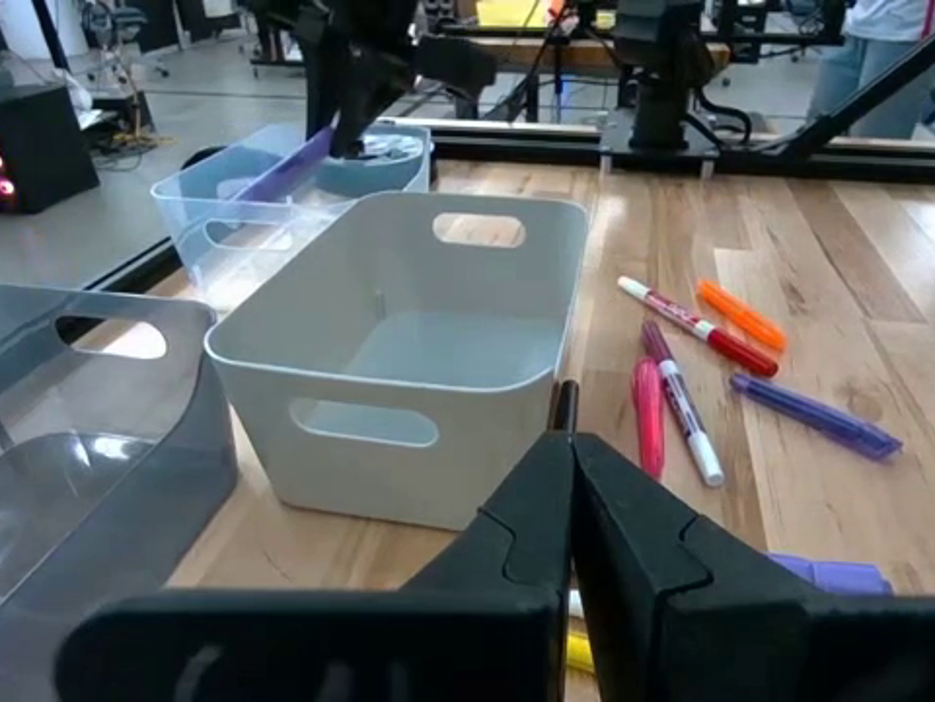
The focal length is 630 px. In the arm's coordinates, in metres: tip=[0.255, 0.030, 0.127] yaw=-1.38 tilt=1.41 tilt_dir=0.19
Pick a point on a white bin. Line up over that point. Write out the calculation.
White bin: pixel (406, 351)
Spot straight below the gripper: below the picture
Gap right in the picture ≈ -0.085 m
Gap up in the picture ≈ 0.274 m
Picture right, in the arm's axes = (cos(yaw), sin(yaw)) = (cos(-1.38), sin(-1.38)) = (0.190, -0.982)
Picture up, in the arm's axes = (-sin(yaw), cos(yaw)) = (0.982, 0.190)
Move = gap right * picture right + gap up * picture up = -0.085 * (0.190, -0.982) + 0.274 * (0.982, 0.190) = (0.253, 0.136) m
Target = tip + move = (0.255, 0.030) + (0.253, 0.136) = (0.508, 0.166) m
Length of the move = sqrt(0.253^2 + 0.136^2) = 0.287 m
Lined up before the move (within 0.02 m)? 0.287 >= 0.02, so no
